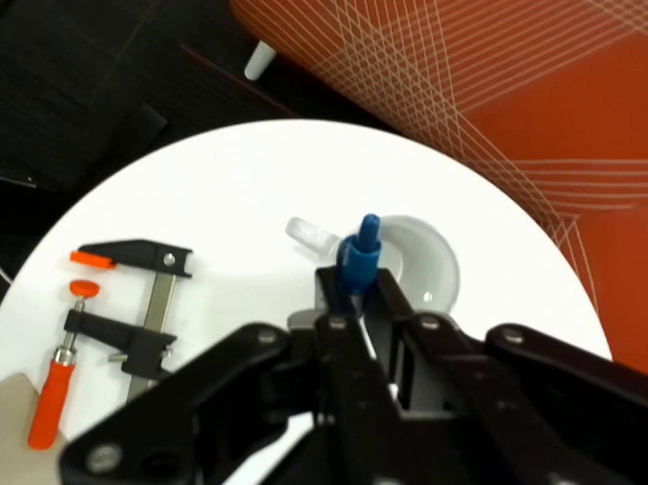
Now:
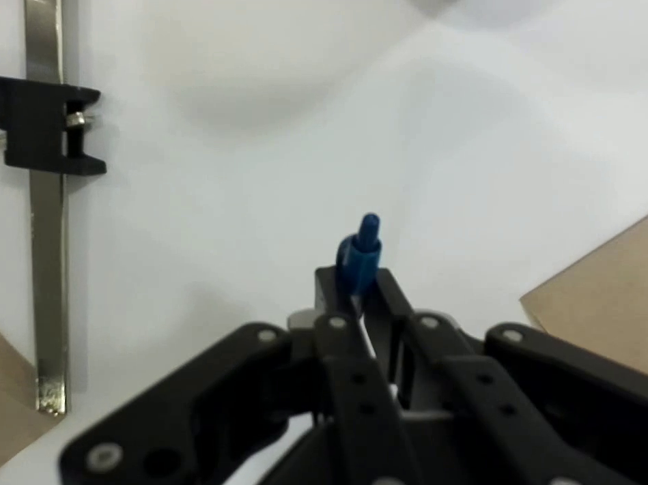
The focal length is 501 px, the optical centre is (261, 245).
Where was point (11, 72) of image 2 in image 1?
[129, 319]
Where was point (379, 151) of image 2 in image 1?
hidden
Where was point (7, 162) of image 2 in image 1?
[122, 369]
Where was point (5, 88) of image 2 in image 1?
[130, 329]
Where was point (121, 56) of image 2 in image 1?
[191, 321]
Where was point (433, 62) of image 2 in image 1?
hidden
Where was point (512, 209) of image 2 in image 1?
hidden
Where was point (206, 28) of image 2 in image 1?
[236, 314]
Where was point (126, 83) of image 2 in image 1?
[191, 334]
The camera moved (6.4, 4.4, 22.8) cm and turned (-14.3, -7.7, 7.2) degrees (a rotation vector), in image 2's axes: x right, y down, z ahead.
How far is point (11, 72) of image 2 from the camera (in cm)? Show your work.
Match in image 1: (129, 319)
Lens distortion: small
Without the rotation = (129, 319) rotated by (14.3, 7.7, -7.2) degrees = (202, 204)
Parallax in x = 202 - 11 = 191 px
Pixels from centre = 202 - 261 = -59 px
Depth = (focal length * move right - pixels from centre * move ahead) / parallax = (501 * 6.4 - (-59) * 22.8) / 191 = (3206.4 - (-1345.2)) / 191 = 4551.6 / 191 = 23.8 cm
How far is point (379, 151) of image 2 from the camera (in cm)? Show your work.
Match in image 1: hidden, so can't triangulate
Depth by eye ~ 22.6 cm
